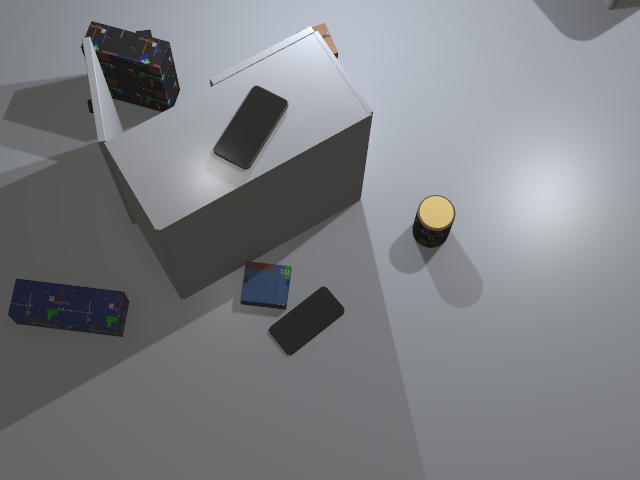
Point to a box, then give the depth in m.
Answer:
(265, 285), 2.125 m

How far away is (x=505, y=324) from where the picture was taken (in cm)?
213.7

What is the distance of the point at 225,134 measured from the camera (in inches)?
71.68

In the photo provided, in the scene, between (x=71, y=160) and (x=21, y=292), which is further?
(x=71, y=160)

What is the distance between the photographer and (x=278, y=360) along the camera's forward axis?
82.87 inches

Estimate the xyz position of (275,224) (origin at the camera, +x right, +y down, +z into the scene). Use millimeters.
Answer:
(-85, -29, 2060)

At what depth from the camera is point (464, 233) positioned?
2.20 metres

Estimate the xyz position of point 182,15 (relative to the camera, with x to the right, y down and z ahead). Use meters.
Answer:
(-0.299, -0.489, 2.359)

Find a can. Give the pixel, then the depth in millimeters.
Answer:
(433, 221), 2090 millimeters

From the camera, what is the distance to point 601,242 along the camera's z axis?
2.20 metres

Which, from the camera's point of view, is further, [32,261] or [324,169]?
[32,261]

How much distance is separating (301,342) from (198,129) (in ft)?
1.66

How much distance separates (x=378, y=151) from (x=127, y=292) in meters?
0.59

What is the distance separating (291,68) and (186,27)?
557mm

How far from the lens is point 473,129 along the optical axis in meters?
2.28

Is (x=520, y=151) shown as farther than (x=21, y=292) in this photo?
Yes

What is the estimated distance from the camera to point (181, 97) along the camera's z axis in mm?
2292

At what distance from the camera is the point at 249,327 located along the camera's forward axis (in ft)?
6.97

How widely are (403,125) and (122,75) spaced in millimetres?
588
